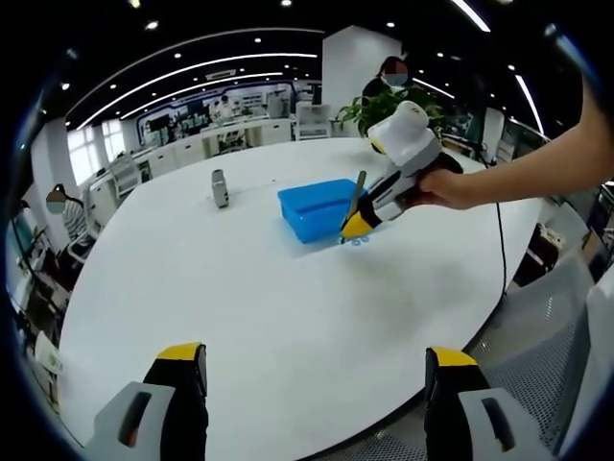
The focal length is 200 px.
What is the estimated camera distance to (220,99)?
11.981ft

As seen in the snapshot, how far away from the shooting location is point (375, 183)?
270 mm

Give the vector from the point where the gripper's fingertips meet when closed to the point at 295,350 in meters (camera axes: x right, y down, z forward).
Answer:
(-0.029, 0.052, 0.088)

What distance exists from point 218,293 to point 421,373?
28.0 centimetres

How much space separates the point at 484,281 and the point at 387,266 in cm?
19.0

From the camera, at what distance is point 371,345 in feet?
0.675

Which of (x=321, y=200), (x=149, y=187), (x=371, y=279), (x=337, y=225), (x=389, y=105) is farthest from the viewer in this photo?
(x=149, y=187)

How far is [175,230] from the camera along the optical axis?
37.8 cm

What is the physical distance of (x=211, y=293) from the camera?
258 millimetres

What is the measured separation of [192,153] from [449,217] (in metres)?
2.608

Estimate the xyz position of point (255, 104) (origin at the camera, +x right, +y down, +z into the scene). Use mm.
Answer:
(-1647, -3849, 4175)

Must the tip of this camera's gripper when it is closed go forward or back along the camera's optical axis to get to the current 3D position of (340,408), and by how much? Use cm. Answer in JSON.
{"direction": "forward", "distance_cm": 3.7}

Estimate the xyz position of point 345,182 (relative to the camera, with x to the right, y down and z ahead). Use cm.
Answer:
(6.2, -14.6, 42.6)

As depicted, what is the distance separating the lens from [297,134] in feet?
7.999

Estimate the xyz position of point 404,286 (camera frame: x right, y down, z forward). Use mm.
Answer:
(124, 53, 268)

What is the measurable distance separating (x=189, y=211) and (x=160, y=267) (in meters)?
0.200

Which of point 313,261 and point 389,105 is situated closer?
point 313,261

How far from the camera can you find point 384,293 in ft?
0.857

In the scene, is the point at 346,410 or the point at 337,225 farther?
the point at 337,225

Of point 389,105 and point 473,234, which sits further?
point 389,105

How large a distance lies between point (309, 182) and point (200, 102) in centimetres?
530.1

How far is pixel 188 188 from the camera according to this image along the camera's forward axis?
0.563 metres

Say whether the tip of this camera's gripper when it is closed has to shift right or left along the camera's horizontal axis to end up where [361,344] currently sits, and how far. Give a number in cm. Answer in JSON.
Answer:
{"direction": "right", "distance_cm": 4.5}

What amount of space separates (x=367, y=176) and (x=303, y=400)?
0.592m

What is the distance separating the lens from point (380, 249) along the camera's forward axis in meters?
0.330

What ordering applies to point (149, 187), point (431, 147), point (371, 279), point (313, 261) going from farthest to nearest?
point (149, 187)
point (313, 261)
point (371, 279)
point (431, 147)

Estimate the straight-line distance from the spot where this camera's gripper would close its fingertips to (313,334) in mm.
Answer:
110
